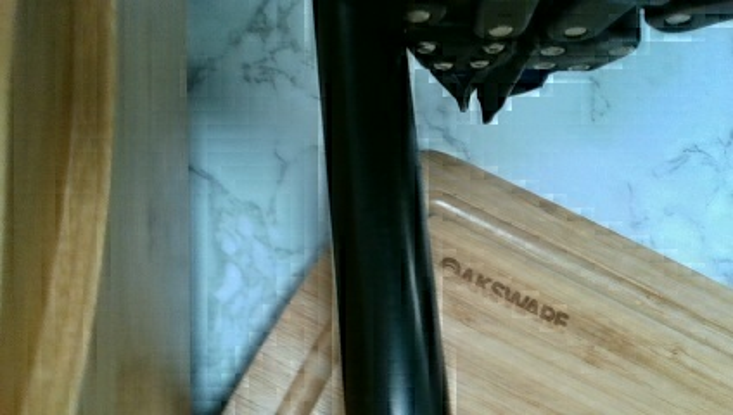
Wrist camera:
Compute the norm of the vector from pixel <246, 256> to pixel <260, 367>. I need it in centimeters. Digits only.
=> 4.4
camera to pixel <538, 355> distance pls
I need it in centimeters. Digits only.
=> 18.2
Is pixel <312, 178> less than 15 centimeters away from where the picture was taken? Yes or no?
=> No
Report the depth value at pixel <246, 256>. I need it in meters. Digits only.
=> 0.192
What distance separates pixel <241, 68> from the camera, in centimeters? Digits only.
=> 20.9
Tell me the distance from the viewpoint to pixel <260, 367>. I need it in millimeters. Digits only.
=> 162
